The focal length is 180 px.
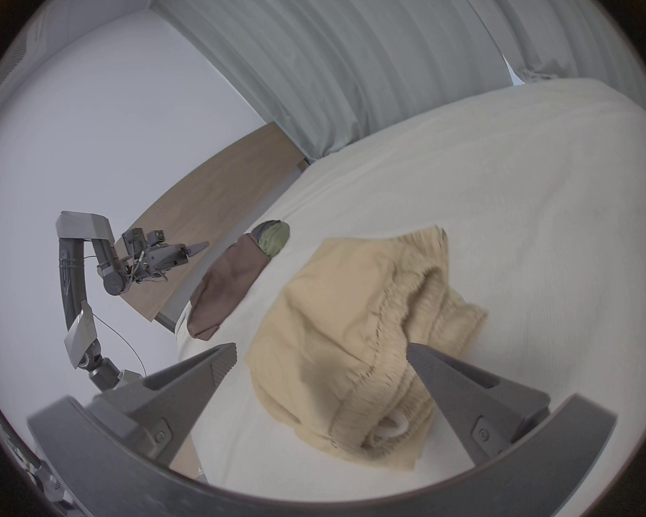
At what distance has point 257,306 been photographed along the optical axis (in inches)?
15.22

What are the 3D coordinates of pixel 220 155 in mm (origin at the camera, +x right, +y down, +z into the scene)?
(-630, -634, 948)

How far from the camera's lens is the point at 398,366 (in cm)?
12.7

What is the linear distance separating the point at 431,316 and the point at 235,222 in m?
1.089

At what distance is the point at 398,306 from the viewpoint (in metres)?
0.133

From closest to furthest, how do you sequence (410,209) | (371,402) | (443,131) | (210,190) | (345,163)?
1. (371,402)
2. (410,209)
3. (443,131)
4. (345,163)
5. (210,190)

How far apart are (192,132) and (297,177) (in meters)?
0.816

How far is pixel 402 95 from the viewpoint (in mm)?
747

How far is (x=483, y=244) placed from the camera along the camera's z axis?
0.536 feet

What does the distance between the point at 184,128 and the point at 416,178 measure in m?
1.338

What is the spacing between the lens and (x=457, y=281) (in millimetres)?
163

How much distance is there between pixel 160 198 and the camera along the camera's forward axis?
2.420ft

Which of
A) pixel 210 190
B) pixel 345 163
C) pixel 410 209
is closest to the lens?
pixel 410 209

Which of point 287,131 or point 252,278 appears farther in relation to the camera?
point 287,131

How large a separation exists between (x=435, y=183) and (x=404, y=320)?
27.9 centimetres

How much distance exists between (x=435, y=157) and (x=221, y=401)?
0.646m

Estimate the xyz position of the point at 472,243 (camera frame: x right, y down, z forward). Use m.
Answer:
(0.171, -0.016, 0.175)

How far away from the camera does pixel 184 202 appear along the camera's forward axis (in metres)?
0.821

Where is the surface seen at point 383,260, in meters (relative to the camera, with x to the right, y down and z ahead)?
(0.069, 0.003, 0.205)

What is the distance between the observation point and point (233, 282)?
48.8 centimetres

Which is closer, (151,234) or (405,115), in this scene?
(151,234)

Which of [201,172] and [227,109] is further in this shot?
[227,109]

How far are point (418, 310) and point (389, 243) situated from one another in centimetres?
9.8
